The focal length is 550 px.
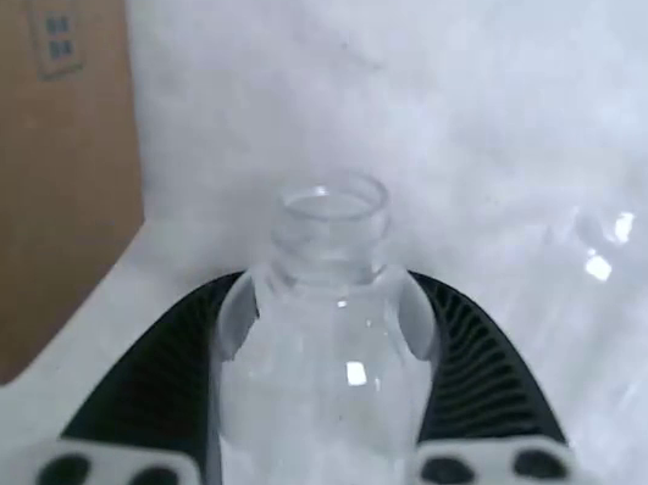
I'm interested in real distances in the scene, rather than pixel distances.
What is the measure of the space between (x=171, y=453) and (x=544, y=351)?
93 mm

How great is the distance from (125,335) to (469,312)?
8.5 centimetres

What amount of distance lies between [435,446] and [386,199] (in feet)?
0.18

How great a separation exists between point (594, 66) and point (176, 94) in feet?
0.27

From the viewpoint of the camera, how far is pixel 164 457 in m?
0.08

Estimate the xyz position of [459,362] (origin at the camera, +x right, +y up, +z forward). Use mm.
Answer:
(25, -22, 100)

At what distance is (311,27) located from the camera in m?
0.10

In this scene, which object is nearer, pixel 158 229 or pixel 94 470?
pixel 94 470

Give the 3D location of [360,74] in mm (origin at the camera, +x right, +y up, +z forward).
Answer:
(7, 33, 108)

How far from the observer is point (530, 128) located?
111 millimetres

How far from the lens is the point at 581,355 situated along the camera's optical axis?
0.13m

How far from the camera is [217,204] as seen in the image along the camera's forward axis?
123 millimetres

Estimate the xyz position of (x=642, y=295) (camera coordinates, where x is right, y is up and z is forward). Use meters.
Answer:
(0.073, -0.012, 0.125)

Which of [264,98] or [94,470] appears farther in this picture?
[264,98]

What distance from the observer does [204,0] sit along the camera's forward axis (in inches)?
4.10

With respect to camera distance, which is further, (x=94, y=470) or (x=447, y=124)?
(x=447, y=124)

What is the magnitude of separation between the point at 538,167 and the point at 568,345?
0.05 m

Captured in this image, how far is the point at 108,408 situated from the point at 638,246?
111 millimetres

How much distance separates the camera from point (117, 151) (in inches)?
4.10

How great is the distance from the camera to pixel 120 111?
0.10 metres

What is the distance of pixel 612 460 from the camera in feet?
0.48
